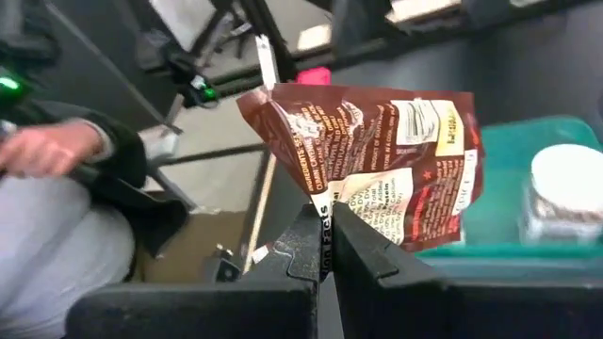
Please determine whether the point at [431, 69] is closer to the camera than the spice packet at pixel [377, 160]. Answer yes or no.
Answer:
No
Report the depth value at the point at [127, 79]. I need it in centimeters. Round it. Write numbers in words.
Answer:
Two hundred thirty-one centimetres
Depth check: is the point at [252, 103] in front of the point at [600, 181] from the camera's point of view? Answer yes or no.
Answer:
Yes
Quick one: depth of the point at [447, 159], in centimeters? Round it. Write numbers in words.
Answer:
Thirteen centimetres
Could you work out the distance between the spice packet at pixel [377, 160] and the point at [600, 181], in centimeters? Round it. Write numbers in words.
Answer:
Eighteen centimetres
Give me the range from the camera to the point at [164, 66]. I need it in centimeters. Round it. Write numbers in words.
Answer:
Sixty-four centimetres
